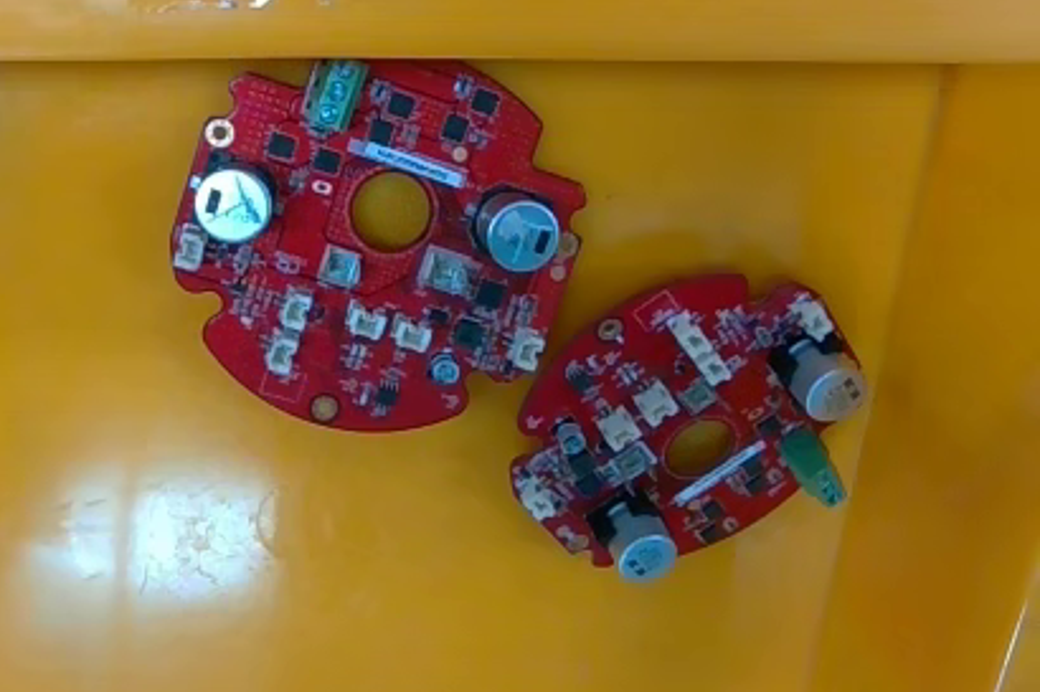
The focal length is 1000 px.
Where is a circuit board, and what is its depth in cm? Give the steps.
Pixel: (607, 427)
Endpoints: (512, 486), (850, 354)
Size in the image = sqrt((850 - 512)^2 + (486 - 354)^2) = 363 px
Actual size: about 8.9 cm
Depth = focal length * actual size / size in the image = 1000 * 8.9 / 363 = 24.5 cm
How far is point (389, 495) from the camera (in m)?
0.270
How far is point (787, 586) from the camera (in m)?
0.294
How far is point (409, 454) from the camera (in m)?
0.265
